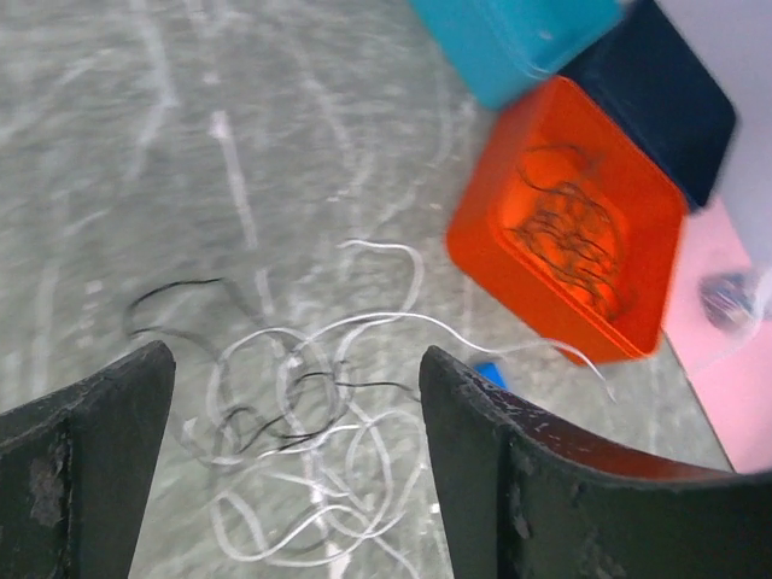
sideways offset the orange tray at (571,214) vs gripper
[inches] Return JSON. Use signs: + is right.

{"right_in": 9.5}

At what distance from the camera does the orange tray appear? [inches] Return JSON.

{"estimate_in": 19.0}

